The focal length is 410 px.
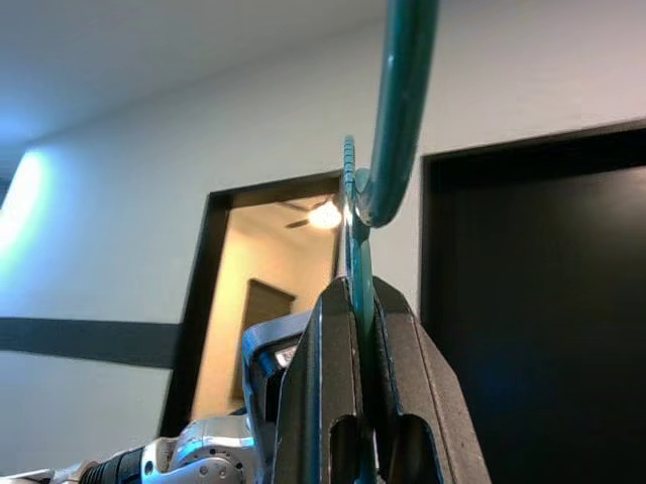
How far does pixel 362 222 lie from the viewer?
0.08m

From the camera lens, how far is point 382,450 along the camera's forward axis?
6.9cm

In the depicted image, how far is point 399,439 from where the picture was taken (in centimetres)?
6.6

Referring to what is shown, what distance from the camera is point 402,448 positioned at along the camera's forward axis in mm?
66

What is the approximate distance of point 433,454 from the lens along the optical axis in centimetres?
6.1

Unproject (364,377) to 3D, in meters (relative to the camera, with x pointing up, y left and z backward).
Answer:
(-0.028, -0.008, -0.079)

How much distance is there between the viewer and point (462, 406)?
0.07m

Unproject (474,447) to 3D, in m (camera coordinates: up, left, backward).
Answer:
(-0.032, -0.023, -0.061)

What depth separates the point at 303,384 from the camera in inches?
2.78

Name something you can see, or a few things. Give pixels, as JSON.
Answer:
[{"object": "dark doorway", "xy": [549, 303]}]

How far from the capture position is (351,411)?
65 millimetres

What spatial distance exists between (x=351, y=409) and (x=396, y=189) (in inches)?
1.43
